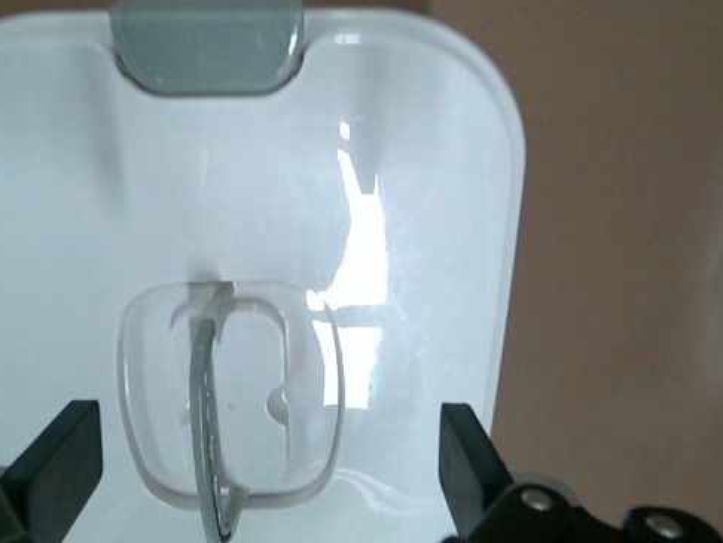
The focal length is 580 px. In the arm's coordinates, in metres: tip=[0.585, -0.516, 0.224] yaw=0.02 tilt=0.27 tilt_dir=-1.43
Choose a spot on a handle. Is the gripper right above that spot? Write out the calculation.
Handle: pixel (204, 427)
Where the gripper would land: (274, 305)
Gap right in the image ~ -0.030 m
Gap up in the image ~ -0.043 m
Image right, in the arm's axes = (cos(yaw), sin(yaw)) = (cos(0.02), sin(0.02)) = (1.000, 0.020)
Image up, in the arm's axes = (-sin(yaw), cos(yaw)) = (-0.020, 1.000)
Move = gap right * image right + gap up * image up = -0.030 * (1.000, 0.020) + (-0.043) * (-0.020, 1.000) = (-0.029, -0.044) m
Goal = tip + move = (0.585, -0.516) + (-0.029, -0.044) = (0.556, -0.560) m
Distance to move = sqrt((-0.029)**2 + (-0.044)**2) = 0.053 m
Lined up (within 0.02 m)? 0.053 >= 0.02, so no
